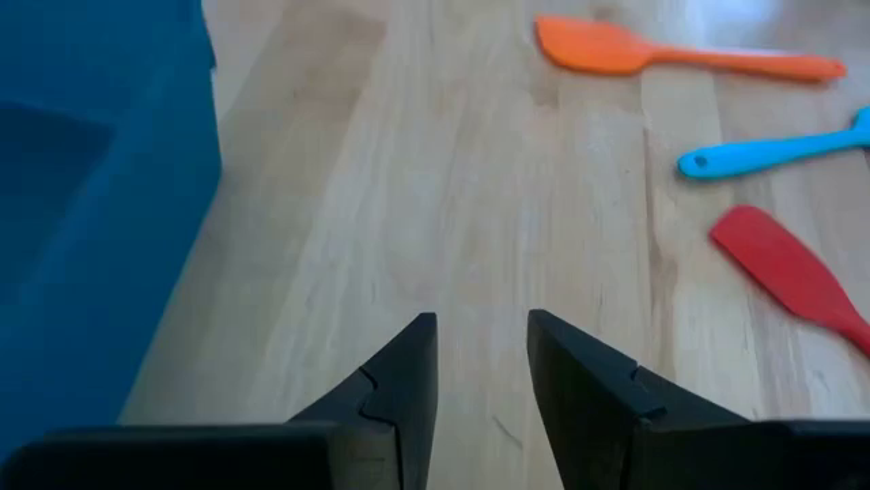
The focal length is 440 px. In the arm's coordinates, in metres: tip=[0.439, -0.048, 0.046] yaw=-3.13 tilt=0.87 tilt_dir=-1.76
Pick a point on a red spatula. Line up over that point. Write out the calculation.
Red spatula: pixel (780, 263)
Going straight down, the gripper lands at: (434, 372)
Gap right in the image ≈ 0.160 m
Gap up in the image ≈ 0.055 m
Image right, in the arm's axes = (cos(yaw), sin(yaw)) = (cos(-3.13), sin(-3.13)) = (-1.000, -0.012)
Image up, in the arm's axes = (-sin(yaw), cos(yaw)) = (0.012, -1.000)
Move = gap right × image right + gap up × image up = 0.160 × (-1.000, -0.012) + 0.055 × (0.012, -1.000) = (-0.159, -0.057) m
New position = tip + move = (0.439, -0.048) + (-0.159, -0.057) = (0.280, -0.105) m
Distance to move = √((-0.159)² + (-0.057)²) = 0.169 m
Lined up before the move (within 0.02 m)? 0.169 ≥ 0.02, so no
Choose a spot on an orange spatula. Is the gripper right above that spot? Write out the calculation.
Orange spatula: pixel (593, 46)
Going straight down, the gripper lands at: (434, 372)
Gap right in the image ≈ 0.085 m
Gap up in the image ≈ 0.178 m
Image right, in the arm's axes = (cos(yaw), sin(yaw)) = (cos(-3.13), sin(-3.13)) = (-1.000, -0.012)
Image up, in the arm's axes = (-sin(yaw), cos(yaw)) = (0.012, -1.000)
Move = gap right × image right + gap up × image up = 0.085 × (-1.000, -0.012) + 0.178 × (0.012, -1.000) = (-0.083, -0.179) m
New position = tip + move = (0.439, -0.048) + (-0.083, -0.179) = (0.356, -0.227) m
Distance to move = √((-0.083)² + (-0.179)²) = 0.197 m
Lined up (within 0.02 m)? 0.197 ≥ 0.02, so no
